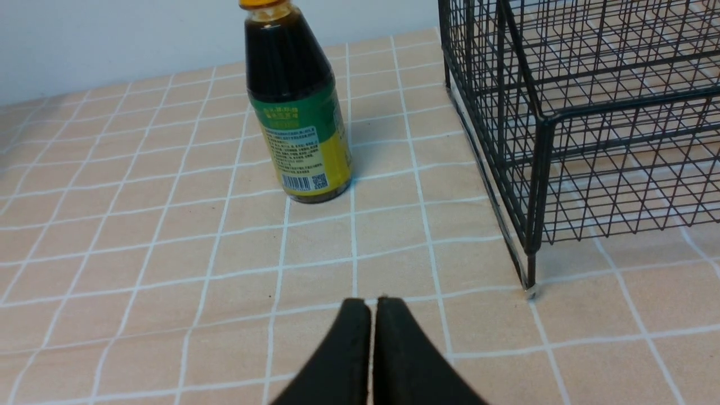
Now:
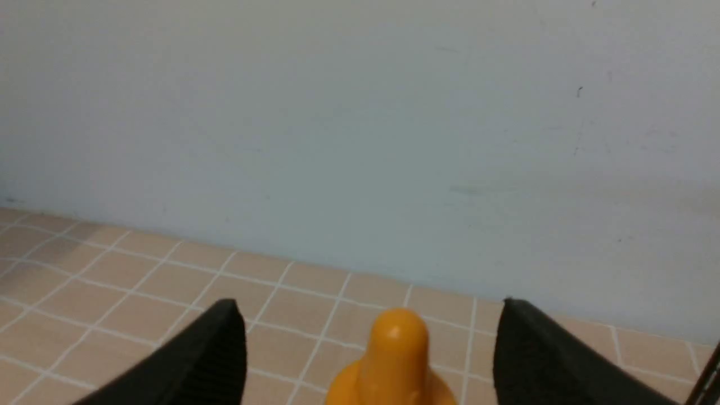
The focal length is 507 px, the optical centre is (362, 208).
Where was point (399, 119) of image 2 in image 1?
out of view
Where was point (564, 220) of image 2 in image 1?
out of view
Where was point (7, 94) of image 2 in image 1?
out of view
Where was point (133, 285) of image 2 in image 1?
[113, 112]
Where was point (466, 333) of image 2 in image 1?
[346, 60]
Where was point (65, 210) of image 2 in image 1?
[34, 96]
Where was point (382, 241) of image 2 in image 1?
hidden
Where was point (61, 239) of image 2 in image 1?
[44, 110]
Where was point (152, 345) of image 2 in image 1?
[145, 130]
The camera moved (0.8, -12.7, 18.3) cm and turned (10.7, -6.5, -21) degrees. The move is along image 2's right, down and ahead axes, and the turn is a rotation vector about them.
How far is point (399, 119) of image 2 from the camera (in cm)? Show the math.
Match in image 1: out of view, so can't triangulate
Estimated depth ≈ 33.0 cm
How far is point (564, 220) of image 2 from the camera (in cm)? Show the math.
Match in image 1: out of view, so can't triangulate
Estimated depth ≈ 34.3 cm
